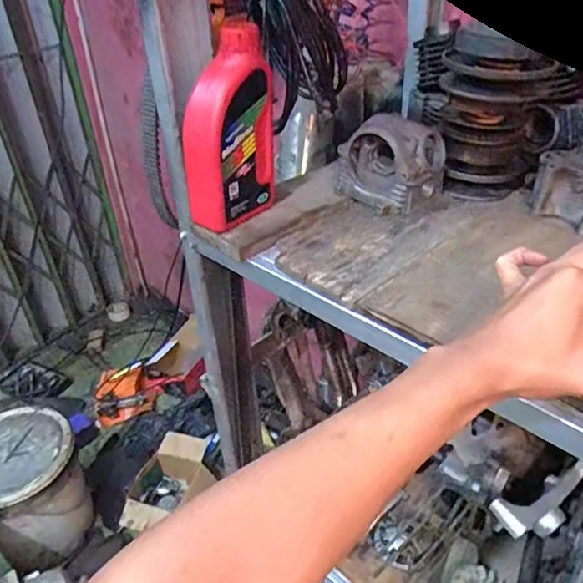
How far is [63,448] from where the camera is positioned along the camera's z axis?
1.323 meters

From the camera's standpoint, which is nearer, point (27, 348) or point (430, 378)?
point (430, 378)

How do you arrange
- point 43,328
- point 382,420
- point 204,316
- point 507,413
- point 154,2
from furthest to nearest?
point 43,328 > point 204,316 > point 154,2 > point 507,413 > point 382,420

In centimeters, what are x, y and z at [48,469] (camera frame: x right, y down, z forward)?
(-58.2, 42.8, 130.0)

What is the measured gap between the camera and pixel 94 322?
2.295 metres

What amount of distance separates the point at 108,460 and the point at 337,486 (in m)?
1.569

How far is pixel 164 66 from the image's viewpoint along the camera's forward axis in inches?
23.42

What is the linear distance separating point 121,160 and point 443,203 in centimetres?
148.9

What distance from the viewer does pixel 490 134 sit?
0.733 metres

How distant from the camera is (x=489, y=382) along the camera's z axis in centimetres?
34.4

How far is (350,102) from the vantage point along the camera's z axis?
3.276 ft

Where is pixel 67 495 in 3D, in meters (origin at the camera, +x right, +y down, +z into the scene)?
(-0.565, 0.515, 1.366)

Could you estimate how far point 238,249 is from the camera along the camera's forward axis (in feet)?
2.148

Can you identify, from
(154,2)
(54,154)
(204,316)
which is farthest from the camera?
(54,154)

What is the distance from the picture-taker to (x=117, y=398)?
5.990 ft

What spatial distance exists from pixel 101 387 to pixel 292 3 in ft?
4.989

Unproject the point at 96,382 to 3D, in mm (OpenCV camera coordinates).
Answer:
(-688, 322, 1911)

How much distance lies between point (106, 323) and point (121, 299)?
12.7 centimetres

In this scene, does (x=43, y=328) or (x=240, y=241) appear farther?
(x=43, y=328)

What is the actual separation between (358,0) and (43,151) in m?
1.272

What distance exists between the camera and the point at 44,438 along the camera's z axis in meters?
1.375

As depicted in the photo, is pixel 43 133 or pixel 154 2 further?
pixel 43 133

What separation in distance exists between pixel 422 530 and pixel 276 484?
697mm
